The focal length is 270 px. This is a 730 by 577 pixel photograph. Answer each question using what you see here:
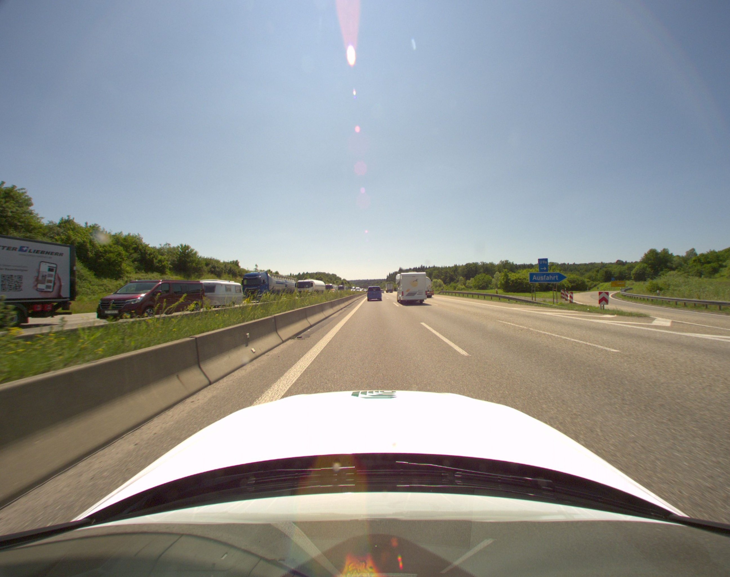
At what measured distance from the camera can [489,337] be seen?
813 centimetres

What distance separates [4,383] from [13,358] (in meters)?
0.38

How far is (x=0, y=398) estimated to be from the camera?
210cm

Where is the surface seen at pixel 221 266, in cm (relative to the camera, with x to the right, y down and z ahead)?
(-3000, -394, 5500)

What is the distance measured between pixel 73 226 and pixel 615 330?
4542cm

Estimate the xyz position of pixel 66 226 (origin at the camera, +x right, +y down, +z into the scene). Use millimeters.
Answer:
(-32210, -6268, 28929)

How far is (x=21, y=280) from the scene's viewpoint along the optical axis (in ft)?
35.9

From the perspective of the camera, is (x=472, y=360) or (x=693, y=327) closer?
(x=472, y=360)

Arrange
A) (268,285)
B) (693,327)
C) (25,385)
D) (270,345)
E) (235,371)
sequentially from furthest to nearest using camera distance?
(268,285)
(693,327)
(270,345)
(235,371)
(25,385)

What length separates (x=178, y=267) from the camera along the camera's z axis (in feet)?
145

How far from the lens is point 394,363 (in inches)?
216

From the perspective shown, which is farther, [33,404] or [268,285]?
[268,285]

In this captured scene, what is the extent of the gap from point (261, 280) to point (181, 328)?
1212 inches

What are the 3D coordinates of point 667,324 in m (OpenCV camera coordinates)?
(11.24, 1.40, 10.32)

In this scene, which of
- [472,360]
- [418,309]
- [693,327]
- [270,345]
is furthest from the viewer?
[418,309]

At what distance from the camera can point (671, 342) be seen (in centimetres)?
696

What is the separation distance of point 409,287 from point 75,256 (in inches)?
813

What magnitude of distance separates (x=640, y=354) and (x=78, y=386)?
361 inches

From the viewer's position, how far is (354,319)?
13592 millimetres

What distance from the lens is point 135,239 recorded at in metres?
38.5

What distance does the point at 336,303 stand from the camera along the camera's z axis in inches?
794

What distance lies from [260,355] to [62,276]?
1311 centimetres

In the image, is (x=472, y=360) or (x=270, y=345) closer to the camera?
(x=472, y=360)
